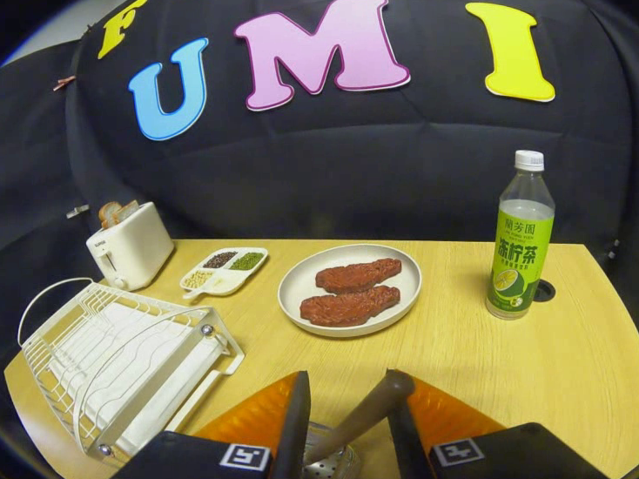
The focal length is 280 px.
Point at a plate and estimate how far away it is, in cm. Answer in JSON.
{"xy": [299, 288], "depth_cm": 41.3}
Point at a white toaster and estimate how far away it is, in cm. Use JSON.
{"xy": [132, 245], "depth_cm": 47.5}
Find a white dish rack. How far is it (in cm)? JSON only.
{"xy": [124, 351], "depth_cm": 32.8}
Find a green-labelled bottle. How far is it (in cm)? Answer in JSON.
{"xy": [527, 207], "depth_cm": 23.1}
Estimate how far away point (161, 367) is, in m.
0.208
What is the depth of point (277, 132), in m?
0.533
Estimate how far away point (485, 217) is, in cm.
53.7
